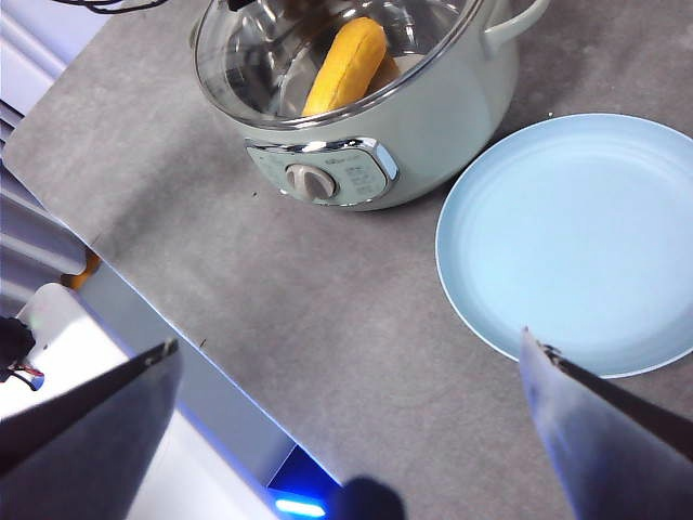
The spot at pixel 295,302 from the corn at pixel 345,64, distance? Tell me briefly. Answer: Around 20.8 centimetres.
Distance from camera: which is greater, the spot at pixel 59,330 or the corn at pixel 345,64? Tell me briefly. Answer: The spot at pixel 59,330 is more distant.
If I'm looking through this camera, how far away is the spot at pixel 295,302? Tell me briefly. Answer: That's 43.3 centimetres.
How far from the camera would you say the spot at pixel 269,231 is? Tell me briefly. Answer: Its depth is about 47.9 centimetres.
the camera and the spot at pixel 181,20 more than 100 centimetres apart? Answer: No
